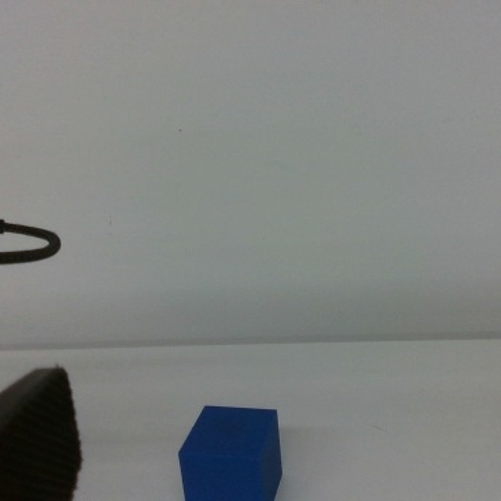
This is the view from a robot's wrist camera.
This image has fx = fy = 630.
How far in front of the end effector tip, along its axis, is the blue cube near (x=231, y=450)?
8.5 in.

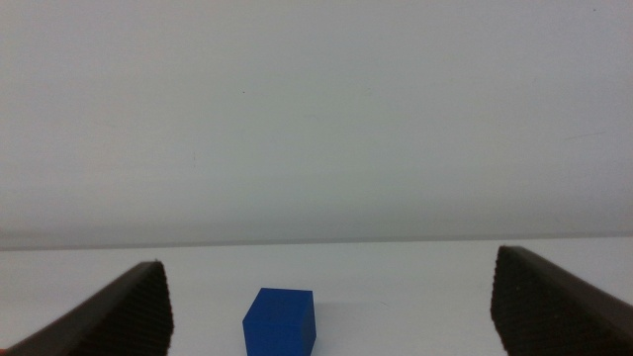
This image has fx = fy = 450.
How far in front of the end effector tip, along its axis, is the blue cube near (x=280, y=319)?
8.4 in.

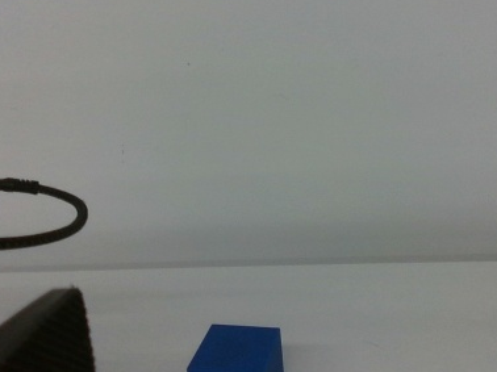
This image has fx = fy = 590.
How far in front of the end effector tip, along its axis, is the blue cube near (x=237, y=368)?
8.4 in.

